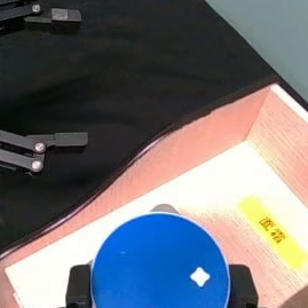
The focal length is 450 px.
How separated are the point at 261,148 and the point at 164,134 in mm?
88

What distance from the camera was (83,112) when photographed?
41.3cm

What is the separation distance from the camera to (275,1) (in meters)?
0.455

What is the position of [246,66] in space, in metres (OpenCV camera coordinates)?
(0.098, -0.093, 0.480)

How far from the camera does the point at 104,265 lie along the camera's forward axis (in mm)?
157

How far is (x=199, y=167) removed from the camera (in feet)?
0.948

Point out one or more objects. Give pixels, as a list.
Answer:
- blue lid (159, 292)

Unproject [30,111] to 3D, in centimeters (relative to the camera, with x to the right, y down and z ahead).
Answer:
(-11.3, -3.9, 40.6)

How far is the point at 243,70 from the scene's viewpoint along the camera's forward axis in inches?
18.77

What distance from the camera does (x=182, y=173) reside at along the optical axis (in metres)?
0.283

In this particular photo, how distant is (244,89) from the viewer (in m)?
0.257

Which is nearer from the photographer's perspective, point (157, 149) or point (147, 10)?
point (157, 149)

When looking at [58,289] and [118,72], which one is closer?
[58,289]

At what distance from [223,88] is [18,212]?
23.4cm

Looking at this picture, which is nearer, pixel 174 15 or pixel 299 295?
pixel 299 295

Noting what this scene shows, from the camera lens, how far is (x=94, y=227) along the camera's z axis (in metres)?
0.255

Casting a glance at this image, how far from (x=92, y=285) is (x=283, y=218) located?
0.515ft

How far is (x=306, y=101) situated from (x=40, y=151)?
322 millimetres
